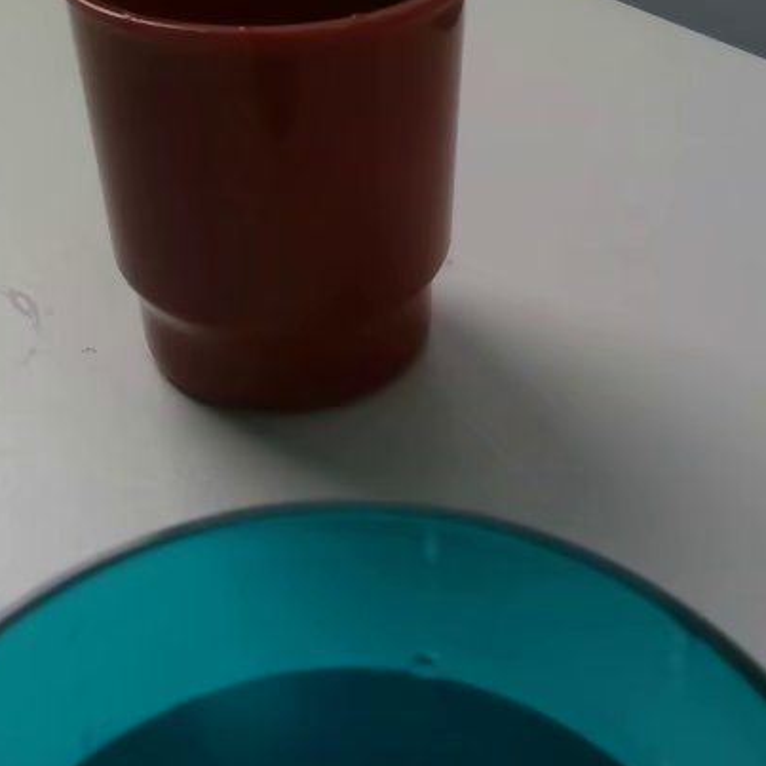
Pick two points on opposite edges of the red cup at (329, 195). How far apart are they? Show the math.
Physical size ≈ 7.2 cm
Endpoints: (105, 195), (451, 195)
Size in the image = 451 − 105 = 346 px
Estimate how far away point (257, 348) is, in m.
0.246
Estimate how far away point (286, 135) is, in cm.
20.9
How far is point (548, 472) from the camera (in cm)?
24.6
